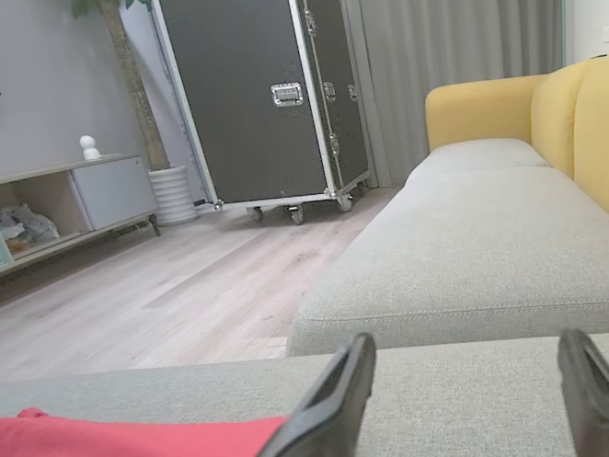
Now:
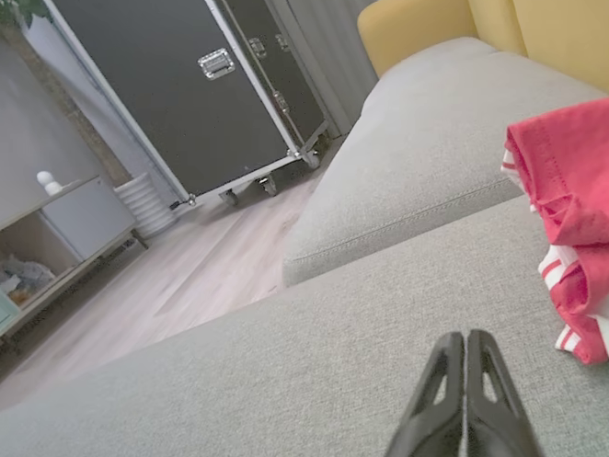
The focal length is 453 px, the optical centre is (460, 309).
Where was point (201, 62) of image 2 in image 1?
[273, 88]
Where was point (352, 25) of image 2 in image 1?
[421, 98]
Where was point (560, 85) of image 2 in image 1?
[604, 224]
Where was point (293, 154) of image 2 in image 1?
[329, 192]
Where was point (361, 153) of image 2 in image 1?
[402, 228]
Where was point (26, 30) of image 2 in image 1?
[123, 9]
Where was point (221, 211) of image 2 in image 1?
[243, 222]
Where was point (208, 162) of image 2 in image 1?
[247, 176]
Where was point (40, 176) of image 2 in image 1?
[84, 139]
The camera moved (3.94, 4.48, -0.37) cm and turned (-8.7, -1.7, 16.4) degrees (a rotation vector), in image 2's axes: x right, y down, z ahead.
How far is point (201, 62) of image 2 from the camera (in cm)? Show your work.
Match in image 1: (273, 88)
Lens distortion: small
With the camera's turn undone = (273, 88) rotated by (8.7, 1.7, -16.4) degrees = (206, 67)
Parallax in x = 206 - 201 = 5 px, too small to triangulate
Estimated depth ≈ 220.4 cm
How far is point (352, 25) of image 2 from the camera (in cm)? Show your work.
Match in image 1: (421, 98)
Lens distortion: small
With the camera's turn undone = (421, 98) rotated by (8.7, 1.7, -16.4) degrees = (359, 29)
Parallax in x = 359 - 352 = 7 px, too small to triangulate
Estimated depth ≈ 313.1 cm
